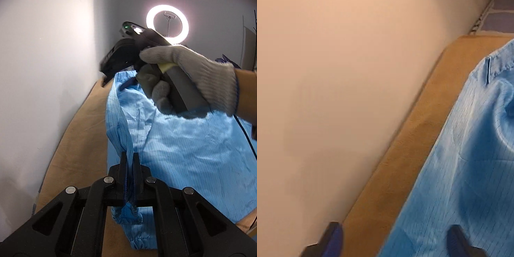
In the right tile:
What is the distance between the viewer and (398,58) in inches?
11.03

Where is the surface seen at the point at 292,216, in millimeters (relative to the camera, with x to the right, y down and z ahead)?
(-101, 90, 199)

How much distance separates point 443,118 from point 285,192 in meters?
0.20

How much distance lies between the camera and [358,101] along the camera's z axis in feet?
0.80

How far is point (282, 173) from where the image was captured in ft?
0.62

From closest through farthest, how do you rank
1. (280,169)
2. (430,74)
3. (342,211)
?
(280,169) < (342,211) < (430,74)

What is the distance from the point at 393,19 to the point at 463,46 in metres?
0.14

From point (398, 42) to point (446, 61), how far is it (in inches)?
3.91

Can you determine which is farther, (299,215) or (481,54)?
(481,54)

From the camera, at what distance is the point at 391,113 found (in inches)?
11.21

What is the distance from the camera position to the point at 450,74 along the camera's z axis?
1.009 feet

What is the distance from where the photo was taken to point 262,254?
172 millimetres

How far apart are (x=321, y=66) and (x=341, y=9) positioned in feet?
0.24

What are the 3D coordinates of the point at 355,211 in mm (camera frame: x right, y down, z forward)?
(-37, 100, 243)

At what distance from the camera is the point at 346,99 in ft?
0.76

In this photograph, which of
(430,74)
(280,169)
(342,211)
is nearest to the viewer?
(280,169)

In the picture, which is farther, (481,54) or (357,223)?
(481,54)

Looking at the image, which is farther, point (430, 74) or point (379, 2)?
point (430, 74)

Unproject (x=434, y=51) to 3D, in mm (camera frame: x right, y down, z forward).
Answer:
(80, -131, 336)

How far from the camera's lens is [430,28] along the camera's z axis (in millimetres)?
322

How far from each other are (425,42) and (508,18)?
0.27 metres

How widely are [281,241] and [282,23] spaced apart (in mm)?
223

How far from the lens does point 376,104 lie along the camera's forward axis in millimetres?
264
